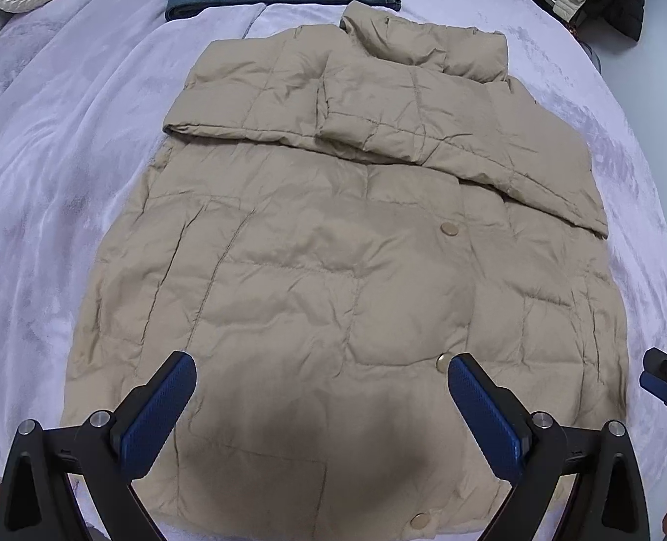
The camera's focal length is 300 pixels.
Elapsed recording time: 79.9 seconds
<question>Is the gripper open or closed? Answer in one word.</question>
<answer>Open</answer>
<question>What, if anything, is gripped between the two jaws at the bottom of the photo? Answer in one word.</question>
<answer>Nothing</answer>
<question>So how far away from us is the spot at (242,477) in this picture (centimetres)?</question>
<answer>16.1</answer>
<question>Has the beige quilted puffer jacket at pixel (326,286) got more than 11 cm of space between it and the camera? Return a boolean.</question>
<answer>true</answer>
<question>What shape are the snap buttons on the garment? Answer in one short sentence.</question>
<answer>The snap buttons are round.</answer>
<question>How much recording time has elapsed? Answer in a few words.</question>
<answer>79.9 seconds</answer>
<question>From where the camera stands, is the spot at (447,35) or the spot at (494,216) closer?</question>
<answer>spot at (494,216)</answer>
